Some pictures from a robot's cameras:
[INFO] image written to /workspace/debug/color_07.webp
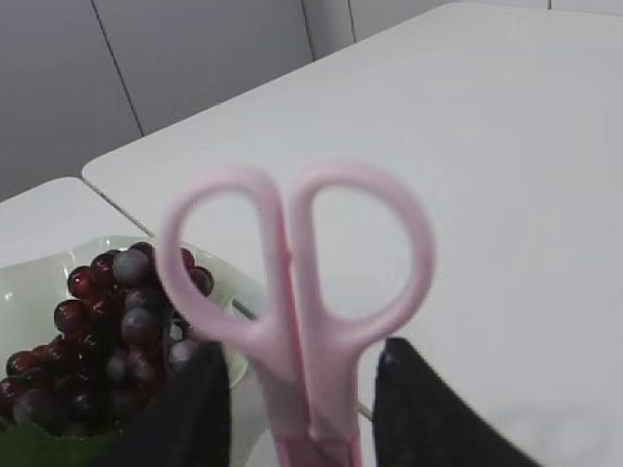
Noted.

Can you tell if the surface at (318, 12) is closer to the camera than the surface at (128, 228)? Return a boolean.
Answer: false
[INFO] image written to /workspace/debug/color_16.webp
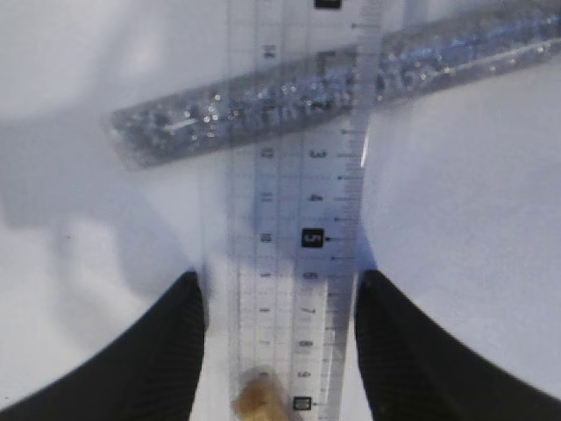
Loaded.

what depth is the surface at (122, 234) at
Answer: ~11.4 cm
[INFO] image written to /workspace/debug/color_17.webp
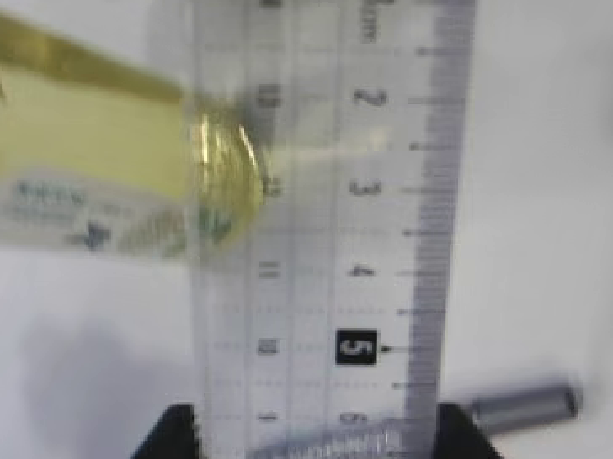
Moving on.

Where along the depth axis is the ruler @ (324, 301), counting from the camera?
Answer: ~9.4 cm
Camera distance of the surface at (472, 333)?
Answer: ~29.4 cm
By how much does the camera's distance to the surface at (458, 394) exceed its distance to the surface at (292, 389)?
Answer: ~19.6 cm
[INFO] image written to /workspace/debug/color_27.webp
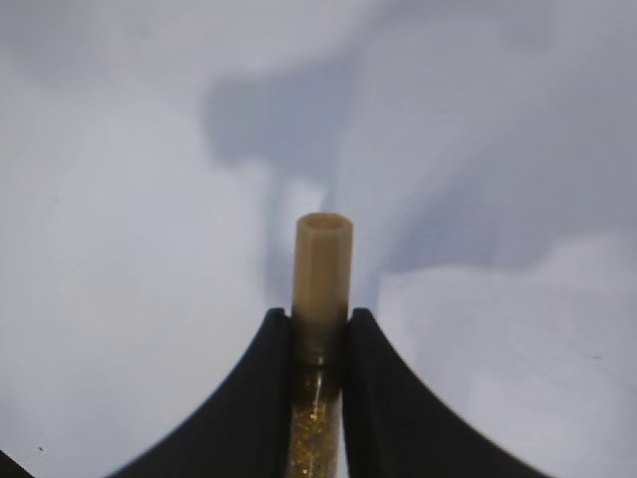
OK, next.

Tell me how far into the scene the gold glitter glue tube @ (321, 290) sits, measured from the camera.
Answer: ~10.5 cm
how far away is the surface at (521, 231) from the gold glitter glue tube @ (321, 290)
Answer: ~6.5 cm
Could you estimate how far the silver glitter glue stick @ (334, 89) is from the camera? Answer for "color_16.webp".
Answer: ~9.5 cm
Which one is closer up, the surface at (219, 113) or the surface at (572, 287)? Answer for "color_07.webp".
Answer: the surface at (572, 287)
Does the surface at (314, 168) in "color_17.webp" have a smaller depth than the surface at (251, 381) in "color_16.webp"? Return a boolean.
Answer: true
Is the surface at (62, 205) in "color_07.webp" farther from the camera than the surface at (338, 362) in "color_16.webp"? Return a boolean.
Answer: true
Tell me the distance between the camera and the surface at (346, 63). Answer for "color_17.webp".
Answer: ~8.4 cm
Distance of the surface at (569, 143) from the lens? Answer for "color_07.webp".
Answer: ~53.1 cm
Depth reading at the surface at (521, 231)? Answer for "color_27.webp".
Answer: ~13.6 cm
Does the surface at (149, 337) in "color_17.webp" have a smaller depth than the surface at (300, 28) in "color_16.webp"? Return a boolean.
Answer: false
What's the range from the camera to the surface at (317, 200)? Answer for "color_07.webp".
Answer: ~53.6 cm
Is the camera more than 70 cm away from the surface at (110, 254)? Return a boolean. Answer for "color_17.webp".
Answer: false
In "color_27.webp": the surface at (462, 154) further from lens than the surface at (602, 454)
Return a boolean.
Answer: false
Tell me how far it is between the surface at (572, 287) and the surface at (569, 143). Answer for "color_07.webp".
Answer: ~19.1 cm
